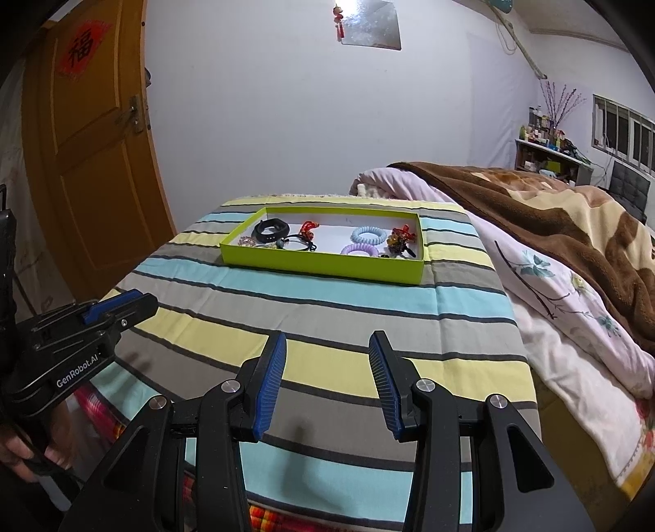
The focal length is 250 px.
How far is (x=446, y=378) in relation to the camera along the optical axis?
0.600 feet

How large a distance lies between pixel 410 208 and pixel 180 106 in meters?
1.29

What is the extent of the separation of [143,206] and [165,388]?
108.9cm

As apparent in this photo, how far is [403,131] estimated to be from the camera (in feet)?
4.43

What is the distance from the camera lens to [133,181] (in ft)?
2.74

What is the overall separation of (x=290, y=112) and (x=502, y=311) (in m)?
1.35

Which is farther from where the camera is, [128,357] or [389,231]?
[389,231]

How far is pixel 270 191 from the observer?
137.9 centimetres

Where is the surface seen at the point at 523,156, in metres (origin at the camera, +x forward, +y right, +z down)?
(1.585, 1.817, -1.084)

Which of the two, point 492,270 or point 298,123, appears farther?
point 298,123

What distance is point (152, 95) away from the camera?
0.85 meters

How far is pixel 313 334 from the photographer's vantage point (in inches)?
9.42

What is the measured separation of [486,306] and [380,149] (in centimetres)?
141.0

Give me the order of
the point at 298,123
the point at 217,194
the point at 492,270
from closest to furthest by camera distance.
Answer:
1. the point at 492,270
2. the point at 298,123
3. the point at 217,194

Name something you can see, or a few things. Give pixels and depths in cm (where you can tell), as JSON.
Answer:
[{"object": "orange-brown wooden door", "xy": [94, 163]}, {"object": "red paper sign", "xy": [82, 49]}, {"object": "jewelry", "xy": [364, 238], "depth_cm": 36.6}, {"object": "green tray", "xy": [310, 266], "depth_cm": 31.2}, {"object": "pale floral quilt", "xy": [573, 327]}]

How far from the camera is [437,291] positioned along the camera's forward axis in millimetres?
272

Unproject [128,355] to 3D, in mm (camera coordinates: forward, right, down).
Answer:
(210, -222, 91)

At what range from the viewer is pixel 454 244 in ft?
1.15
